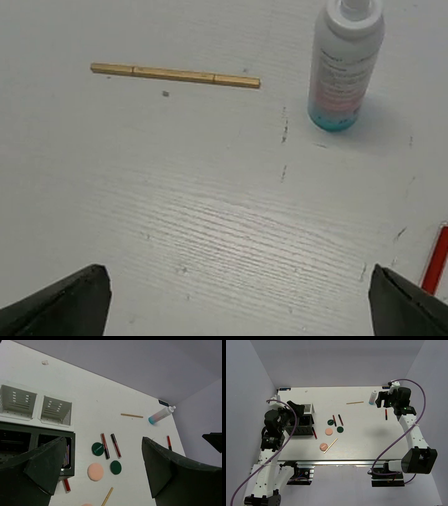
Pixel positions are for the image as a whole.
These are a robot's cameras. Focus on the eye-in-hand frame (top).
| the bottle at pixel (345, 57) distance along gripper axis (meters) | 0.195 |
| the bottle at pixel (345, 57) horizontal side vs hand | right |
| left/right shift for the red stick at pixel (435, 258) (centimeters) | right: 14.3 |
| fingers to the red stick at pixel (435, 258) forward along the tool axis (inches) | 5.4 |
